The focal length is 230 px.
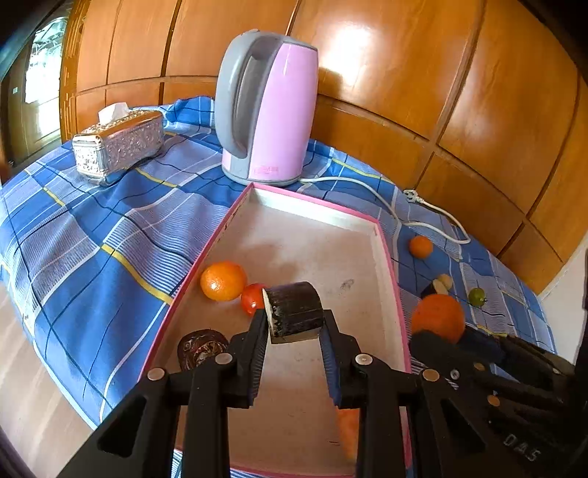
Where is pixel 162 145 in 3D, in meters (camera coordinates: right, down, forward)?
(-0.281, -0.241, 0.390)

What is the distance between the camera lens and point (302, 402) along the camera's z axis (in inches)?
5.65

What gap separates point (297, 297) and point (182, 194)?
0.273 meters

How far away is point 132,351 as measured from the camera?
13.3cm

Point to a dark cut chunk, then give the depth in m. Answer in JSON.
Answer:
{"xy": [293, 311], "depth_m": 0.102}

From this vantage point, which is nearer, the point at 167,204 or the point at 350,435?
the point at 350,435

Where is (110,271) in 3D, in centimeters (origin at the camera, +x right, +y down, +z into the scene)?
(-17.9, 1.6, 16.9)

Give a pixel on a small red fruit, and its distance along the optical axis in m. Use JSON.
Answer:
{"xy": [253, 299], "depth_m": 0.173}

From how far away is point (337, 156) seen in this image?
0.467 meters

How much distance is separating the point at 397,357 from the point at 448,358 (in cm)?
8.7

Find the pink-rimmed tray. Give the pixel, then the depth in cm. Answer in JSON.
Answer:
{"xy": [343, 257], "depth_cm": 27.0}

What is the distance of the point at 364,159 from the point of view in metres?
0.476

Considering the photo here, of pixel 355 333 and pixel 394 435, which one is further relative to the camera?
pixel 355 333

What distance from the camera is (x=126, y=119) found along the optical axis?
26.5 centimetres

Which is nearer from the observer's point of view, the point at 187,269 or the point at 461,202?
the point at 187,269

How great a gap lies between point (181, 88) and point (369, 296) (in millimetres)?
714

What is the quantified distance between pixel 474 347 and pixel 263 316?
143 mm

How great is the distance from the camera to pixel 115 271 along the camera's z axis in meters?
0.170

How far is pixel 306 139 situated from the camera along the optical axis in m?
0.334

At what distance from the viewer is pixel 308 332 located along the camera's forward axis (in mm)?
106
